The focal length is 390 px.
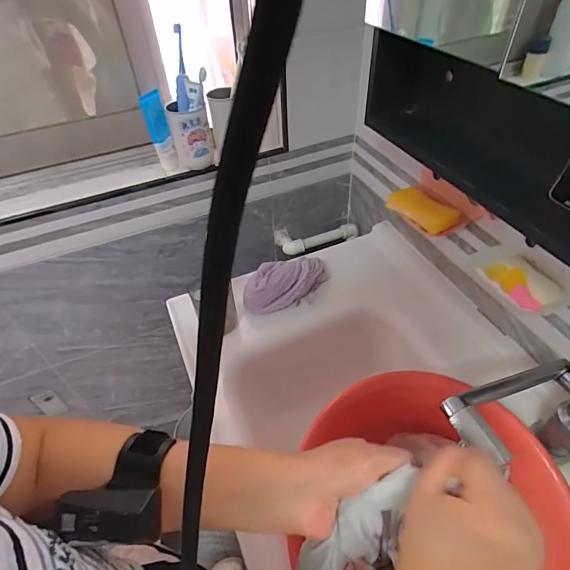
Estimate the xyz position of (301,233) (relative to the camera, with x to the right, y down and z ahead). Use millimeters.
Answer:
(46, -144, 1089)

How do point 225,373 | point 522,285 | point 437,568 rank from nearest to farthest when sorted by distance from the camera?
point 437,568 → point 522,285 → point 225,373

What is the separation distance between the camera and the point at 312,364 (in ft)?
2.422

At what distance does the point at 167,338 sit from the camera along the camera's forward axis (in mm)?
1101

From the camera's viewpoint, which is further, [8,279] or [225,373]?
[8,279]

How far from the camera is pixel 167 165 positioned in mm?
873

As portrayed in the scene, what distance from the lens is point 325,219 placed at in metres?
1.083

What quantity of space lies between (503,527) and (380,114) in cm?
62.9

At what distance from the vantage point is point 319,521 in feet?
0.950

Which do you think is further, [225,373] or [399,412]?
[225,373]

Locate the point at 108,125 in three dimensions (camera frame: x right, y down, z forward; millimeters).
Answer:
(-402, -362, 880)

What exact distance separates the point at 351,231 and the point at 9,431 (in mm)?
882

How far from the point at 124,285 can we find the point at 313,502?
0.778m

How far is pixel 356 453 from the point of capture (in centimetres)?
31.1

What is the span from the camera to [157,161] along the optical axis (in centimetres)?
87.9

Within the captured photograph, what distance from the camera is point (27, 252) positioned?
0.779m

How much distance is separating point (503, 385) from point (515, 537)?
196 millimetres

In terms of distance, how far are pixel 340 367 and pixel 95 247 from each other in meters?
0.578

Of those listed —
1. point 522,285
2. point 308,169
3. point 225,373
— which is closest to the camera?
point 522,285

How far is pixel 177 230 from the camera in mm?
900

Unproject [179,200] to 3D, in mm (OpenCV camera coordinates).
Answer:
(-237, -190, 868)

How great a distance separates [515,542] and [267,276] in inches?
21.61
